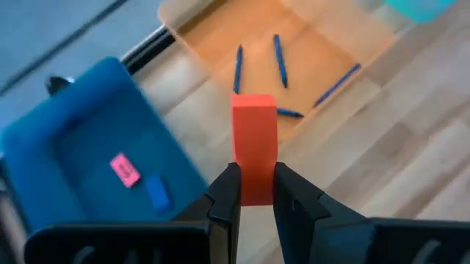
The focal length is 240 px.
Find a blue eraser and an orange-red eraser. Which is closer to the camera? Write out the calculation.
Blue eraser: pixel (156, 193), depth ≈ 31.6 cm
Orange-red eraser: pixel (255, 140), depth ≈ 9.5 cm
Compare the depths: 9.5 < 31.6
Answer: orange-red eraser
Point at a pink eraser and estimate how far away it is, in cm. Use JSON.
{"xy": [126, 171], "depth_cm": 32.8}
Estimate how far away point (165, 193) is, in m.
0.314
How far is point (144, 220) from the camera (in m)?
0.315
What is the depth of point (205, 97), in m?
0.354
